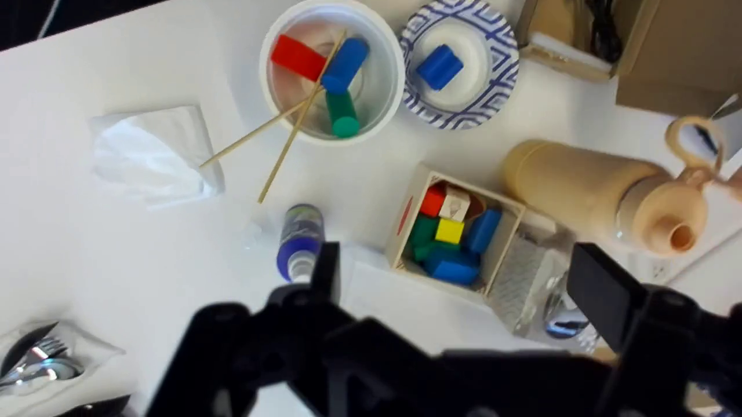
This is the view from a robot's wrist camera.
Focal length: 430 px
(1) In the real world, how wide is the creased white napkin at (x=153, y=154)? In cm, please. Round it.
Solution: Around 13 cm across.
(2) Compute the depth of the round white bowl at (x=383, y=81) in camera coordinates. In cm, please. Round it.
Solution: That's 49 cm.
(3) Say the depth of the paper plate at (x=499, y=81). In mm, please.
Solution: Around 520 mm.
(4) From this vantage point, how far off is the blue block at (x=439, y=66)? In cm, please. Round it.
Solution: The blue block at (x=439, y=66) sits about 50 cm away.
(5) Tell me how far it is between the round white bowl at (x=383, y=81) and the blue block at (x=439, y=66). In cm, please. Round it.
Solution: They're about 7 cm apart.
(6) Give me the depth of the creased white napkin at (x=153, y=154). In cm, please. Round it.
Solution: It's 48 cm away.
